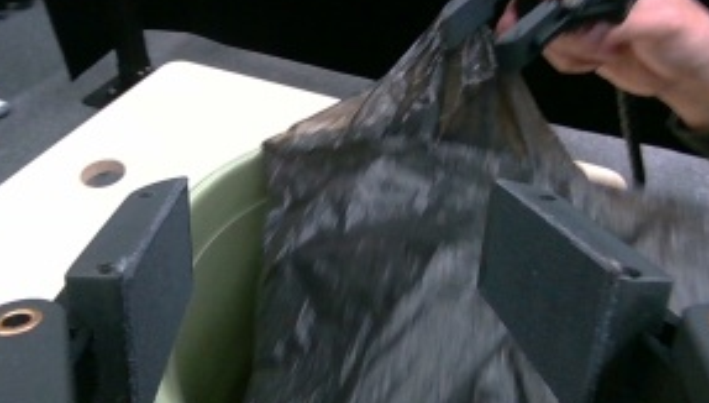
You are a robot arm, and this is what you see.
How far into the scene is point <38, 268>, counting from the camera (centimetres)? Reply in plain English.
The range from the camera to point <38, 268> is 45.4 centimetres.
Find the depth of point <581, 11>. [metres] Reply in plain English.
Seen from the camera, point <581, 11> lies at a depth of 0.290 metres.
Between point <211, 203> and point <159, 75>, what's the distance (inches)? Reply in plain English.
A string stretched from point <211, 203> to point <159, 75> would measure 20.2 inches.
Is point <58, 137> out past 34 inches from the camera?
yes
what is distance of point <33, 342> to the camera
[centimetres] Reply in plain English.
Along the camera's viewing axis, point <33, 342> is 5.8 centimetres out.
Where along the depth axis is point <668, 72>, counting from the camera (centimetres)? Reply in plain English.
The depth of point <668, 72> is 36.4 centimetres.
